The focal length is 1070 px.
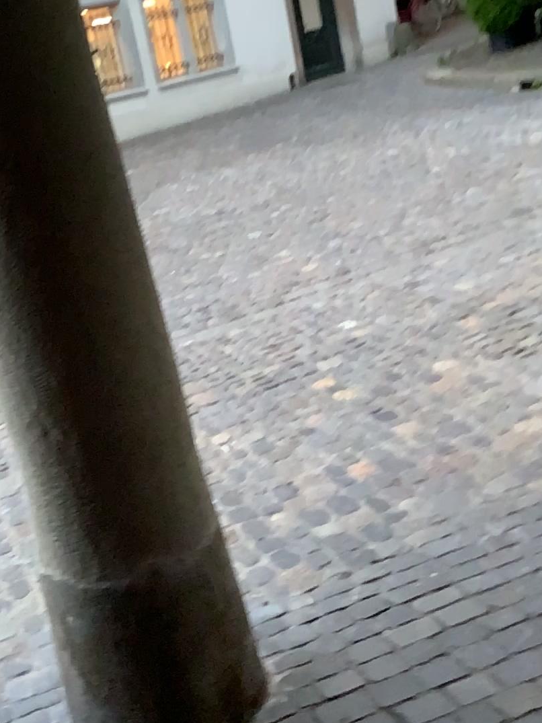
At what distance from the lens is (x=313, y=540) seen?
3101mm

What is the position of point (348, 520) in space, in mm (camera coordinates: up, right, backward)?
(-467, 227, -3183)

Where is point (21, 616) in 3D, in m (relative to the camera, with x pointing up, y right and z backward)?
(-0.74, -0.73, -3.09)

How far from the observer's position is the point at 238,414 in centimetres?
430

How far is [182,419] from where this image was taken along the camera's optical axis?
2.21 metres

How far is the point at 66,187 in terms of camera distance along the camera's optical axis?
1972 millimetres

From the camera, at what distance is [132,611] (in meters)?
2.19

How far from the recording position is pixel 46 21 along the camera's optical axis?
1.94 meters

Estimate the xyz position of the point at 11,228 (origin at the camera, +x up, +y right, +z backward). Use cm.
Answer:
(25, -49, -198)

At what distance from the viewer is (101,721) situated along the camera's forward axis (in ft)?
7.49

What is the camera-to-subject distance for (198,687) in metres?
2.26

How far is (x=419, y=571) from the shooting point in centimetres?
281
